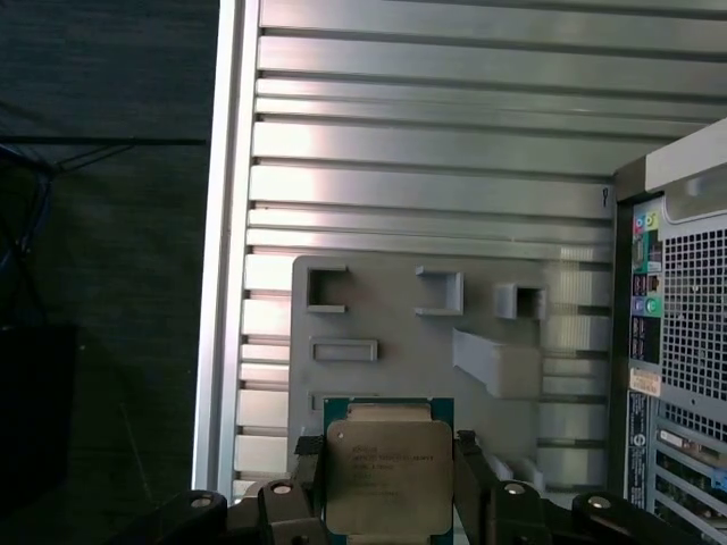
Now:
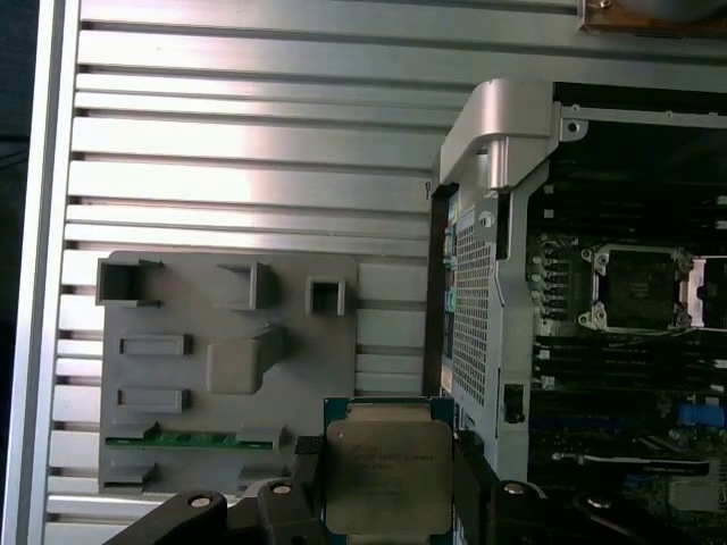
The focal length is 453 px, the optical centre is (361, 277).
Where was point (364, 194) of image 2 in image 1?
[543, 201]
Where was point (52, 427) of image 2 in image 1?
[237, 432]
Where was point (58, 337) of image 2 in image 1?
[241, 342]
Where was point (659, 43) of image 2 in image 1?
out of view
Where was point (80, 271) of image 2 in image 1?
[264, 277]
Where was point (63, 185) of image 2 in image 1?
[244, 190]
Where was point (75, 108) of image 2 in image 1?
[255, 113]
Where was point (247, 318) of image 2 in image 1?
[434, 323]
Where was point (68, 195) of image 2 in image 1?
[249, 200]
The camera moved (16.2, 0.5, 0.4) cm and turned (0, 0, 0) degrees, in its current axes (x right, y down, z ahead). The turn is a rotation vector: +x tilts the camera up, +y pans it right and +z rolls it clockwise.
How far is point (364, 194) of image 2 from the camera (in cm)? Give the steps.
Same point in image 1: (543, 201)
Lens distortion: small
Without the rotation = (543, 201) rotated by (0, 0, 0) degrees = (543, 201)
Shift in x = 543 - 364 = 179 px
Pixels from centre = 543 - 361 = 182 px
Depth = (focal length × move right - pixels from centre × move ahead) / shift = (453 × 16.2 - 182 × 0.4) / 179 = (7338.6 - 72.8) / 179 = 7265.8 / 179 = 40.6 cm
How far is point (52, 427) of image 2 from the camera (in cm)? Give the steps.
Same point in image 1: (237, 432)
Lens distortion: small
Without the rotation = (237, 432) rotated by (0, 0, 0) degrees = (237, 432)
Shift in x = 237 - 52 = 185 px
Pixels from centre = 237 - 361 = -124 px
Depth = (focal length × move right - pixels from centre × move ahead) / shift = (453 × 16.2 - (-124) × 0.4) / 185 = (7338.6 - (-49.6)) / 185 = 7388.2 / 185 = 39.9 cm
